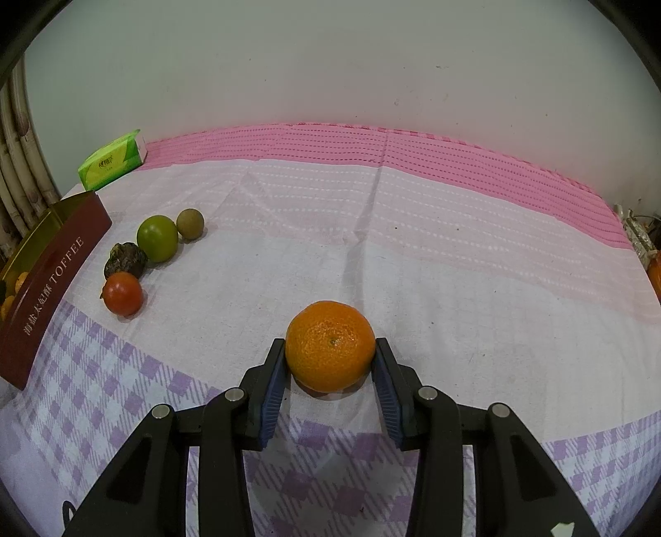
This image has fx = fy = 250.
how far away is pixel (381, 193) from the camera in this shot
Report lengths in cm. 21.6 cm
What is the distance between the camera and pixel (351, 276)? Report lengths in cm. 15.7 cm
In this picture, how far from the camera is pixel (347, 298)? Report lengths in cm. 14.6 cm
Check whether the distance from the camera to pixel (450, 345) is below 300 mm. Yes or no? yes
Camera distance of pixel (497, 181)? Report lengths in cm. 24.6 cm
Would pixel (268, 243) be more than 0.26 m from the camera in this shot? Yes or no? no
